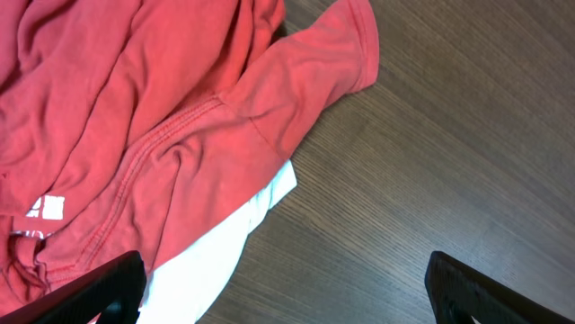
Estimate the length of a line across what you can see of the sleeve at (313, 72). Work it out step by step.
True size ≈ 5.7 cm
Edge pixels: (285, 39), (336, 99)
Size in pixels = √((336 - 285)² + (99 - 39)²) = 79 px
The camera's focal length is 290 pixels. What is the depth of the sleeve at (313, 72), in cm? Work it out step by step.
Depth = focal length × true size / size in pixels = 290 × 5.7 / 79 = 20.9 cm
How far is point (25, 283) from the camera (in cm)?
17.4
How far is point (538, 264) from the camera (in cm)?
29.7
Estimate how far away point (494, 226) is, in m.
0.280
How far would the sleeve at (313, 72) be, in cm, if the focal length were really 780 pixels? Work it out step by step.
Depth = focal length × true size / size in pixels = 780 × 5.7 / 79 = 56.3 cm
